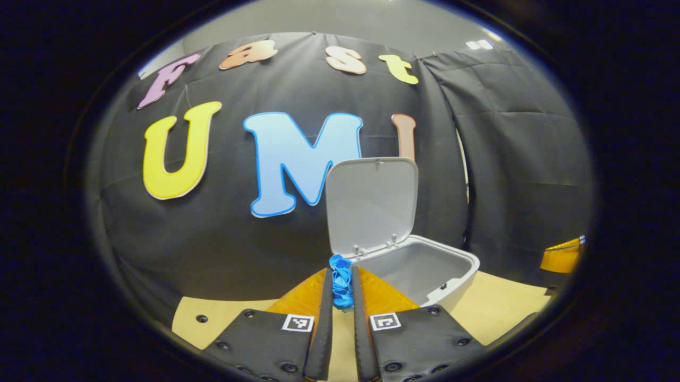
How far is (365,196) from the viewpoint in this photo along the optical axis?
12.42 inches

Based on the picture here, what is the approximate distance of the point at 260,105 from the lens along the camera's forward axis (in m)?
0.44

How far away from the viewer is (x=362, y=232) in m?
0.33

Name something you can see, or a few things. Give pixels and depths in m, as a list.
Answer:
- crumpled paper (340, 280): 0.121 m

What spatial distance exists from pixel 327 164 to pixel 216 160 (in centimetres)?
35.6

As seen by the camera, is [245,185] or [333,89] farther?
[333,89]

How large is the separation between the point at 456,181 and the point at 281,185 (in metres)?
0.78

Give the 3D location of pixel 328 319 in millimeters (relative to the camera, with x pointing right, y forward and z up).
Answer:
(-6, 62, -69)

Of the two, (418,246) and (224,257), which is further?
(224,257)

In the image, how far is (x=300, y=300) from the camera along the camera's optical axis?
8.1 centimetres

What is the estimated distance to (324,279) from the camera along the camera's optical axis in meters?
0.12

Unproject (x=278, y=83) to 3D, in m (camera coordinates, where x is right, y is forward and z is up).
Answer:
(-0.228, 0.460, 0.468)

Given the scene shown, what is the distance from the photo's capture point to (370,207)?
1.063 ft

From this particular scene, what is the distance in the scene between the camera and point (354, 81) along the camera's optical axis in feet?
1.96

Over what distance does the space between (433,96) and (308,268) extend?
3.887 ft

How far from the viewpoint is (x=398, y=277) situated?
0.35 m

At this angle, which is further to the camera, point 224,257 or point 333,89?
point 333,89
